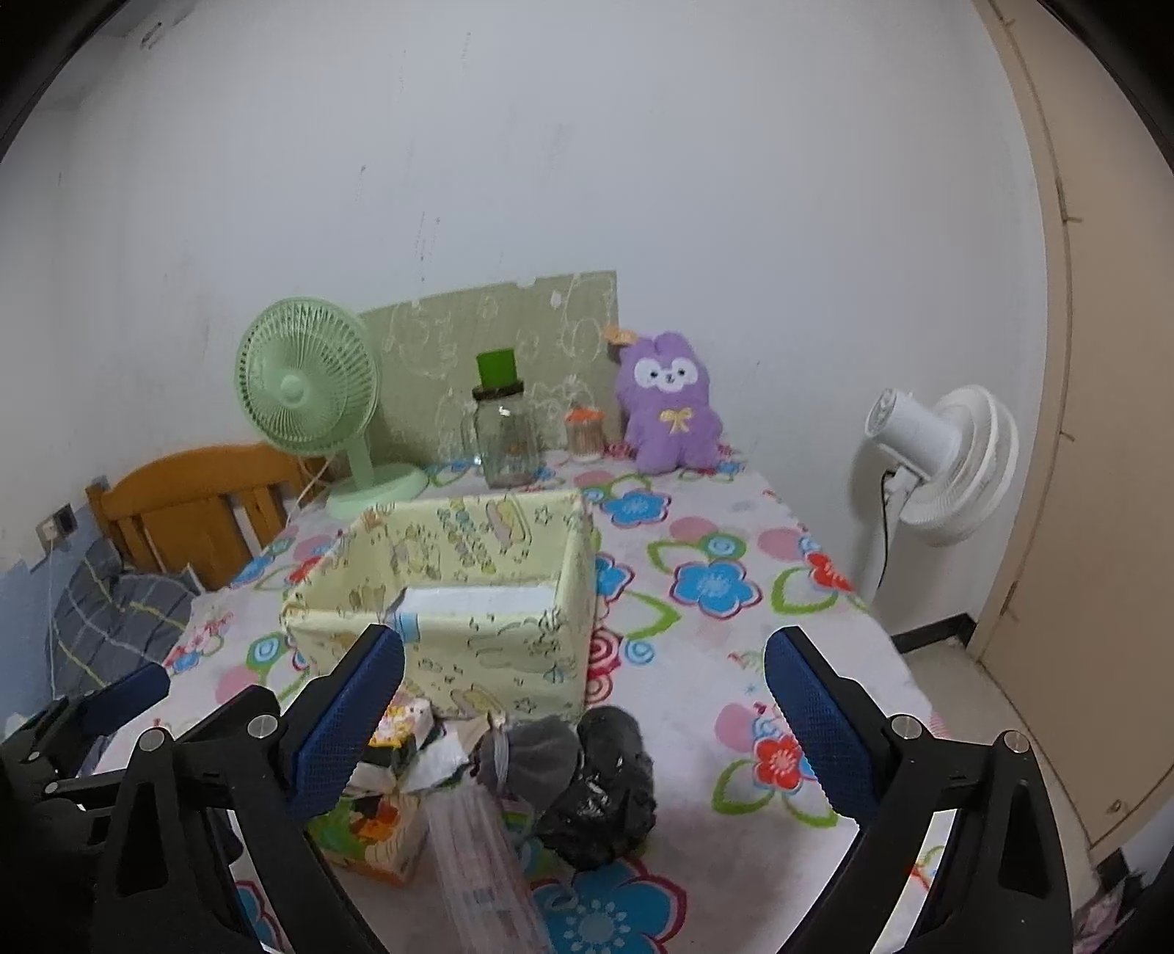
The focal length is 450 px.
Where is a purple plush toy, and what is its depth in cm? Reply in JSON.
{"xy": [662, 382], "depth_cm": 60.5}
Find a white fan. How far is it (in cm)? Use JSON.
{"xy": [955, 455], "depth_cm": 53.7}
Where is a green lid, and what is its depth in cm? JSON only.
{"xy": [499, 372], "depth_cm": 56.9}
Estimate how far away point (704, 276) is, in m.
0.633
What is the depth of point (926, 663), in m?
1.019
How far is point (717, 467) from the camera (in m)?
0.611
